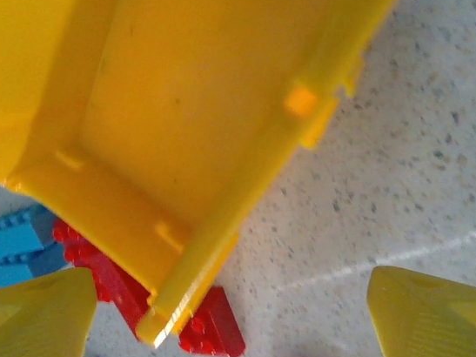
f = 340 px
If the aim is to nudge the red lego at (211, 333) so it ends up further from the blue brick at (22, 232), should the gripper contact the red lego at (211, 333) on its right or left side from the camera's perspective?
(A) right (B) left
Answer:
(B) left
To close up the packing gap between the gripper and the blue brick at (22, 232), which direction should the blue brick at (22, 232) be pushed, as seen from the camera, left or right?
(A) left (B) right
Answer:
(B) right
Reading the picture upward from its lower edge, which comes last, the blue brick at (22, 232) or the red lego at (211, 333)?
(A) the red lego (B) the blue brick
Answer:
(B) the blue brick
